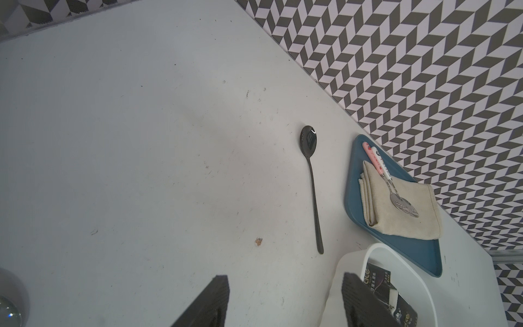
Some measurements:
How far in front of the end effector tip, along its axis, is the black spoon @ (307, 138)? Round it.
Answer: 28 cm ahead.
What's the fingertip-to-target distance if the target is the beige cloth @ (385, 218)? Round it.
Answer: Looks like 35 cm.
The black spoon @ (307, 138) on the left side of the tool?
Answer: no
